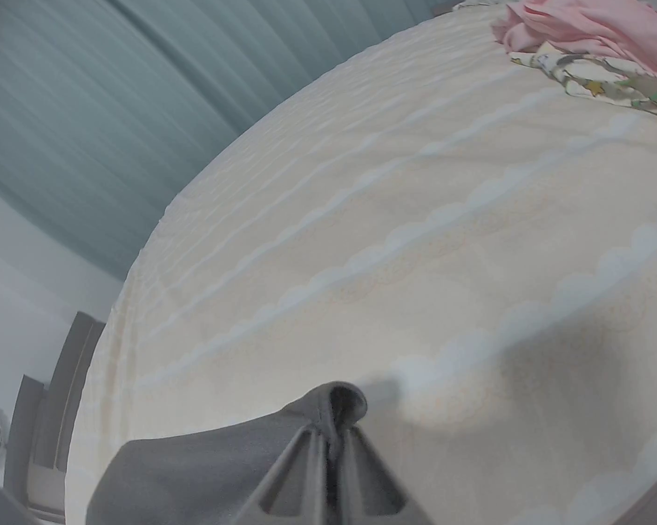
distance from camera to pixel (465, 282) in meters? 0.108 m.
Would you say pixel (227, 329) lies more than 0.1 m from where the camera is? Answer yes or no. Yes.
Is pixel (182, 223) at less than 0.32 m from the camera? Answer yes or no. No.
From the camera's point of view, is pixel (168, 238) more than 0.3 m away? Answer yes or no. Yes.
